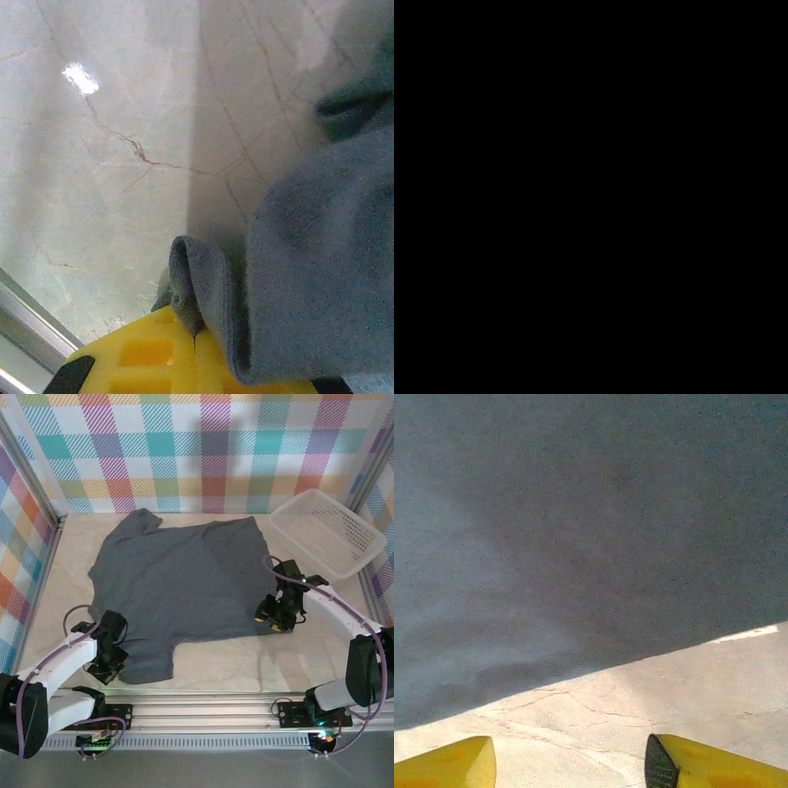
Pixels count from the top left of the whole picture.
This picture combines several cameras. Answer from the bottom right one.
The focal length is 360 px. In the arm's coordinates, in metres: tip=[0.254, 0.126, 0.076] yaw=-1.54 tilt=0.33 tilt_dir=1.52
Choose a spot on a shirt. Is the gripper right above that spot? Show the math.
Shirt: at (549, 533)
Where the gripper would land: (620, 636)
Error right in the picture ≈ -0.030 m
Error up in the picture ≈ 0.042 m
Picture right, in the arm's axes = (cos(yaw), sin(yaw)) = (cos(-1.54), sin(-1.54)) = (0.031, -1.000)
Picture up, in the arm's axes = (-sin(yaw), cos(yaw)) = (1.000, 0.031)
Move = error right × picture right + error up × picture up = -0.030 × (0.031, -1.000) + 0.042 × (1.000, 0.031) = (0.041, 0.031) m
New position = tip + move = (0.254, 0.126) + (0.041, 0.031) = (0.295, 0.157) m
Distance to move = √(0.041² + 0.031²) = 0.051 m
Lined up (within 0.02 m)? 0.051 ≥ 0.02, so no
